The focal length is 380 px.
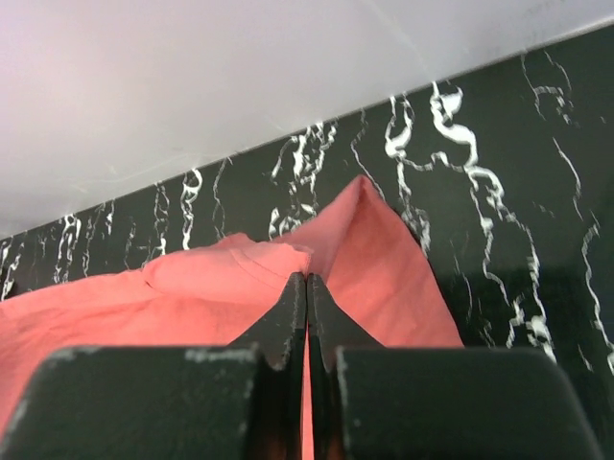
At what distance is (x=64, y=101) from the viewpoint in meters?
0.29

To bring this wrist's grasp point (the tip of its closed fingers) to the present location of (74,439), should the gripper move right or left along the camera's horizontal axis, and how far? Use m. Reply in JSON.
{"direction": "left", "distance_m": 0.017}

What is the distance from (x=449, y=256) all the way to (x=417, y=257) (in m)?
0.02

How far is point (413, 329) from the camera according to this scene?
9.41 inches

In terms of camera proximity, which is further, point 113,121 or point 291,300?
point 113,121

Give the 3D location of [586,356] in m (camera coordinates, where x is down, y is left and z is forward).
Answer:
(0.067, -0.151, 0.203)

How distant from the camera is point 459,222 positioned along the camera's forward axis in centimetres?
25.5

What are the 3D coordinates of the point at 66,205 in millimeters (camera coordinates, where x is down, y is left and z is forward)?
(-36, 307, 467)

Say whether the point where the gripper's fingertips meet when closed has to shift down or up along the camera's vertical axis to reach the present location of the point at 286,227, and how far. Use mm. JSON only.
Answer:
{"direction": "up", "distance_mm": 25}

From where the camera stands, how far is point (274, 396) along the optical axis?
0.05m

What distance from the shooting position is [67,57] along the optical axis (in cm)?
24.7

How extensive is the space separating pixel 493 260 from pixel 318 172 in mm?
154

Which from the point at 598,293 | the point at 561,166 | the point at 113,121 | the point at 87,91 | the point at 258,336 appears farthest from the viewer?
the point at 113,121

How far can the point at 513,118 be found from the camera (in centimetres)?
25.5

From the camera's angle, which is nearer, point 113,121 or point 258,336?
point 258,336

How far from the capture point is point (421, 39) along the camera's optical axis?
253 millimetres

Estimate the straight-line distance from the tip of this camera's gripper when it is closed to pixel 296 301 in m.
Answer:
0.04

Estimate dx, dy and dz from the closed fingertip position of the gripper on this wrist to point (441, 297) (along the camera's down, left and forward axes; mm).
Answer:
(22, -87, 96)

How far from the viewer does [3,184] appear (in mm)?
406

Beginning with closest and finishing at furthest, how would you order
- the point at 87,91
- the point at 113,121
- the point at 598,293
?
the point at 598,293, the point at 87,91, the point at 113,121

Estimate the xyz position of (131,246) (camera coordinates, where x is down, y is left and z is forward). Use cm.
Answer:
(1.4, 19.8, 41.5)

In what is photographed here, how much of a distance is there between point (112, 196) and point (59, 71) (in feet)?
0.70

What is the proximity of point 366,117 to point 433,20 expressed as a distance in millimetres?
90

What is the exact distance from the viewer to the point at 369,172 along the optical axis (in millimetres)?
297

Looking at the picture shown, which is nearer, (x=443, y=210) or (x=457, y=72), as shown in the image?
(x=443, y=210)

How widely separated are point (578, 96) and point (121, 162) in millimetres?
390

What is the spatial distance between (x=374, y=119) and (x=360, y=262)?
125 mm
